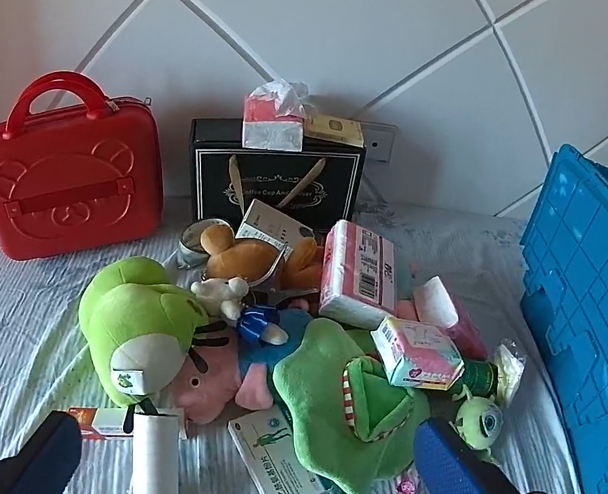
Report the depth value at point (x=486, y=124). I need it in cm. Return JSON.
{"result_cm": 79.6}
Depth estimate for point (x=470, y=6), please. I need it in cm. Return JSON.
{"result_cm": 63.3}
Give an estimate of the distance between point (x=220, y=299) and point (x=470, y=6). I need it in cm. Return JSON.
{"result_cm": 70.8}
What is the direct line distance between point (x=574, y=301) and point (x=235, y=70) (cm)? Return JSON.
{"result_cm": 64.9}
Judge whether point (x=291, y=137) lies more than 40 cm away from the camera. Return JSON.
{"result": true}
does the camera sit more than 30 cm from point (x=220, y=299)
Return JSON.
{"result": true}
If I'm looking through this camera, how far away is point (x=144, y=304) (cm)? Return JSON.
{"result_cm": 37.7}
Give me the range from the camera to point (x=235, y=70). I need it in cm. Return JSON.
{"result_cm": 66.8}
